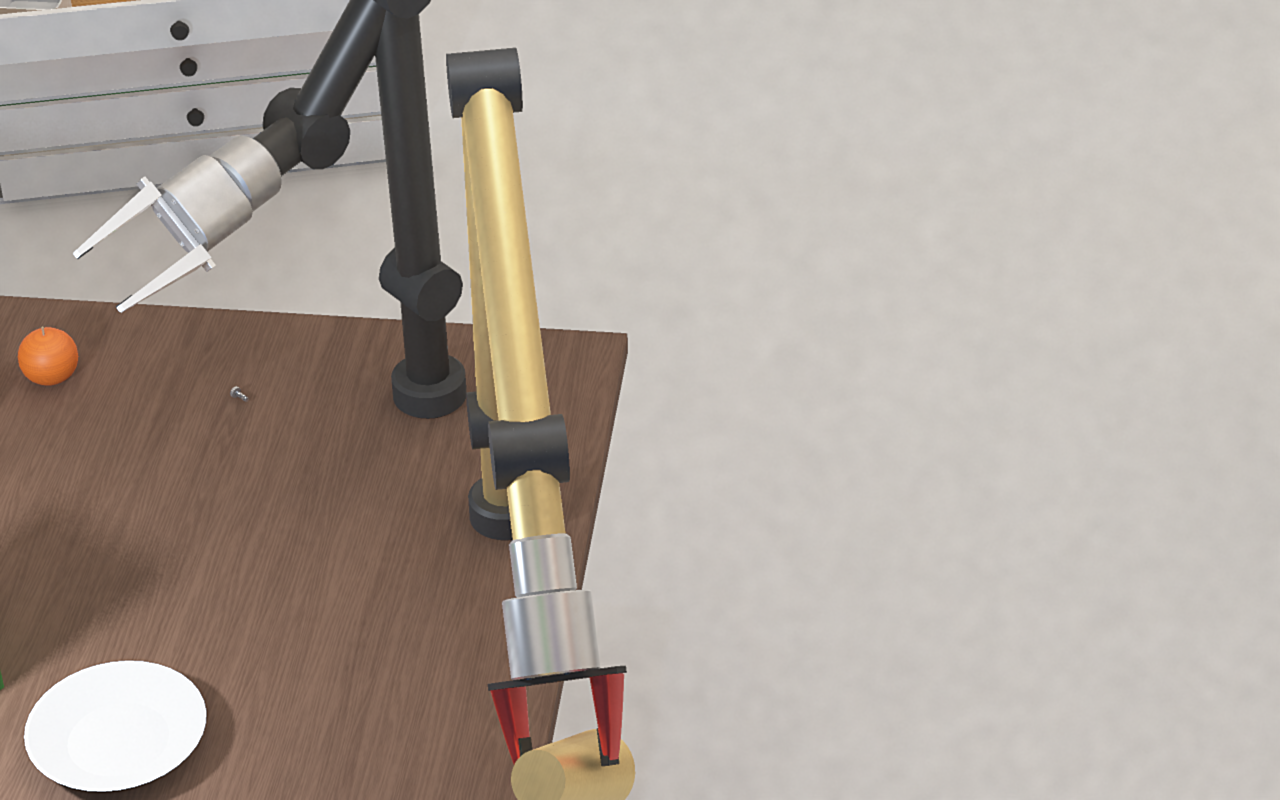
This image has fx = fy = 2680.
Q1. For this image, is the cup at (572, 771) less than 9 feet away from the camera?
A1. Yes.

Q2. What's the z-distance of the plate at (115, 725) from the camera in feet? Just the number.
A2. 8.1

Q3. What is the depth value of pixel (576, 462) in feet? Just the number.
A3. 9.0

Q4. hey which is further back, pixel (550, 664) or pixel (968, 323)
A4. pixel (968, 323)

